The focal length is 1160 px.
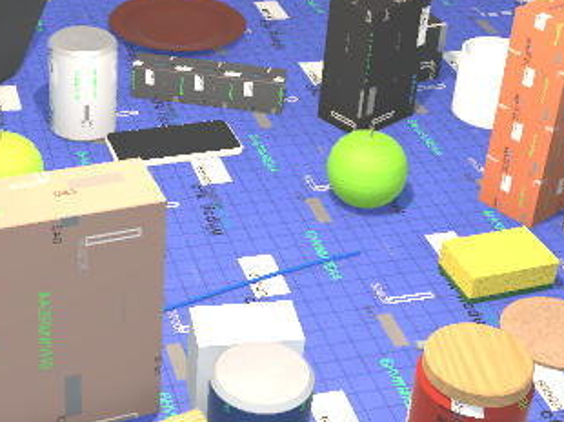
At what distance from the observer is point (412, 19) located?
129.0cm

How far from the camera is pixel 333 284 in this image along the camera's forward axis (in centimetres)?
109.0

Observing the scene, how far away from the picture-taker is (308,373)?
0.817 meters

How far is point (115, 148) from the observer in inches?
49.13

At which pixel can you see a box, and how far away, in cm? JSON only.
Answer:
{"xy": [546, 104], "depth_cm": 112.7}

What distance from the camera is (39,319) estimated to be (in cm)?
82.9

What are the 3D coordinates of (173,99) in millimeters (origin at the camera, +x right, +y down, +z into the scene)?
(-127, -132, 1359)

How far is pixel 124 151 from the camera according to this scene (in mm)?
1243

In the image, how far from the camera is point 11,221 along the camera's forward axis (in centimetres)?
78.2

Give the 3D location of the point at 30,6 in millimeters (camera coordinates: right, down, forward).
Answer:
(-282, -229, 1284)

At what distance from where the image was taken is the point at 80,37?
123.8 cm
